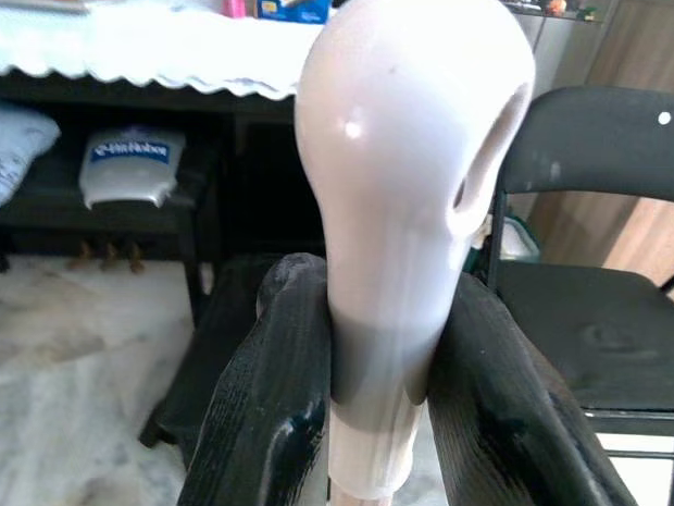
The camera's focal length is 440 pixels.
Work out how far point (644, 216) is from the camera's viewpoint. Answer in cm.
110.5 centimetres

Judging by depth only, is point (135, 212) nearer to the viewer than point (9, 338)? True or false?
true

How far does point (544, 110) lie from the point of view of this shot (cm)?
73.4 centimetres

